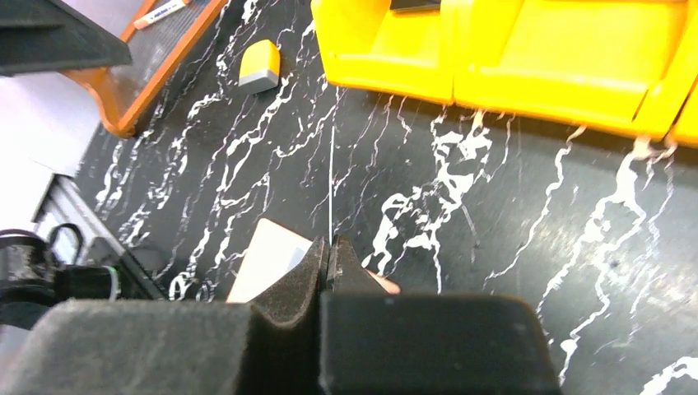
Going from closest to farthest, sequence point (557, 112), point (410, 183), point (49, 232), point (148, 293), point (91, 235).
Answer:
1. point (557, 112)
2. point (410, 183)
3. point (148, 293)
4. point (91, 235)
5. point (49, 232)

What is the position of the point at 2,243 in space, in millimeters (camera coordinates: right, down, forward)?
(-353, 43, 360)

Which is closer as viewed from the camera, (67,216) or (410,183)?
(410,183)

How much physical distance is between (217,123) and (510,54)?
1.078ft

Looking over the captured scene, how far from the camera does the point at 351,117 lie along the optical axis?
0.331 metres

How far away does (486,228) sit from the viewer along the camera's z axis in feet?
0.813

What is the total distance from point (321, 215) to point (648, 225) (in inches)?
9.08

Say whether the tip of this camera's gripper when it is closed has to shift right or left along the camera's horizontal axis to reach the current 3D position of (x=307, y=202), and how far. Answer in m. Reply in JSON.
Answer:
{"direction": "left", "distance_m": 0.032}

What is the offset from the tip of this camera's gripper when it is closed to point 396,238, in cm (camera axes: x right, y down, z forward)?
(4.4, 1.1, 13.1)

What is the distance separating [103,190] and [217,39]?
291 millimetres

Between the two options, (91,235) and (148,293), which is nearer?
(148,293)

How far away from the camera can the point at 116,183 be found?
526mm

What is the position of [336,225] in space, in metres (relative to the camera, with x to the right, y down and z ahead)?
(-0.012, 0.021, 0.312)

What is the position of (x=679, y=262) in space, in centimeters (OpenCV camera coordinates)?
(18.0, 3.4, 19.3)

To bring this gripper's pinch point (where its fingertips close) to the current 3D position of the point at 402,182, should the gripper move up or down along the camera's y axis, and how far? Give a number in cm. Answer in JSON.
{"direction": "up", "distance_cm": 3.3}

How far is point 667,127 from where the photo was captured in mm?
181

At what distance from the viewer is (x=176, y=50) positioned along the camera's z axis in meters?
0.474

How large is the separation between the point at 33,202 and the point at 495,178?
2.493 feet

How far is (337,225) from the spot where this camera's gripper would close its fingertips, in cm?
16.2

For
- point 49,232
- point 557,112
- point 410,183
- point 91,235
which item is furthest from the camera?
point 49,232

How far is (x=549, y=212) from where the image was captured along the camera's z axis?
0.231 m

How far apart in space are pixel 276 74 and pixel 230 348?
0.392m

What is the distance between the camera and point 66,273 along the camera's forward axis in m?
0.398

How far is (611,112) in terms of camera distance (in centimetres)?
19.5

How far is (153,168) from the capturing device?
0.483 metres

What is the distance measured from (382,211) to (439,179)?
0.170ft

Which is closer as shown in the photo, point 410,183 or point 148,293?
point 410,183
